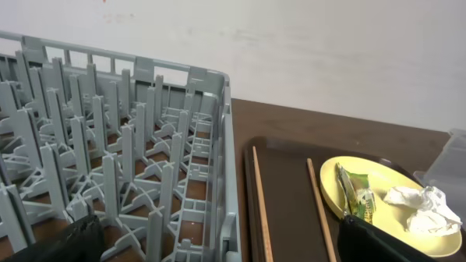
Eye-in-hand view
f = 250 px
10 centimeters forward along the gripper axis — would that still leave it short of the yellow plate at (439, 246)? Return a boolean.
true

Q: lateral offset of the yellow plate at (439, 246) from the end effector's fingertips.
right: 27.7 centimeters

